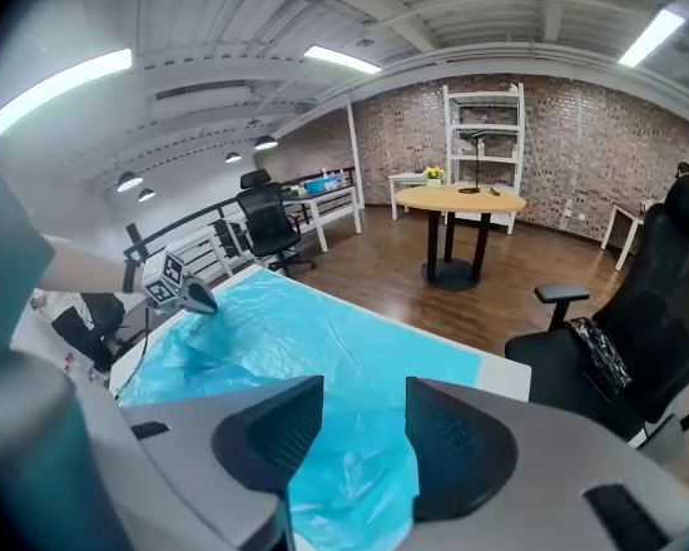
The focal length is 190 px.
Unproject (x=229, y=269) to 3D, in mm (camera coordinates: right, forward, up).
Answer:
(-1365, 2113, 73)

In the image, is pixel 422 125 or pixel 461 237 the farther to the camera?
pixel 422 125

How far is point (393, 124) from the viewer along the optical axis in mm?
2942

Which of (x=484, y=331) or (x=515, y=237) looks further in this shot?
(x=515, y=237)

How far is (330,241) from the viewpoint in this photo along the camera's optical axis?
2887 mm

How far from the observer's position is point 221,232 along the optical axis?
2.662 m

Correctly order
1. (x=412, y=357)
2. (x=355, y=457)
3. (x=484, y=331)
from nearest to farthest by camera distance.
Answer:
(x=355, y=457) → (x=412, y=357) → (x=484, y=331)

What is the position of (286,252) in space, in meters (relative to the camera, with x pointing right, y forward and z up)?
(-0.789, 2.535, 0.314)

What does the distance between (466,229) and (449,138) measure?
1312 mm

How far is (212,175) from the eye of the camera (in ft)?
15.724

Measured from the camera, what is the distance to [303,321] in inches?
14.66

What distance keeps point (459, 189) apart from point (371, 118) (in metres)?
3.054

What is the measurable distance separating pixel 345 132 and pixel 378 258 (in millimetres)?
3402

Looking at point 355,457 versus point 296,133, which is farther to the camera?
point 296,133

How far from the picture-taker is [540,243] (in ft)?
5.660

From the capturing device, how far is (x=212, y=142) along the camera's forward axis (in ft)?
14.165

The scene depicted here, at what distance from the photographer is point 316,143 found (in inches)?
171.55

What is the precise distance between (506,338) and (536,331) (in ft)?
0.881

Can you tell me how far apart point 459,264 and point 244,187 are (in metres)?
2.430

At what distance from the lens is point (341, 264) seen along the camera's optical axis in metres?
2.178

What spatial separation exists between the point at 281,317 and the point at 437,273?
161.1 cm

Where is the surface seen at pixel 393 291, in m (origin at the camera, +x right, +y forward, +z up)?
(0.428, 1.597, -0.136)

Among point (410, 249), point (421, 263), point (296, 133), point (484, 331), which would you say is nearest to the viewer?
point (484, 331)
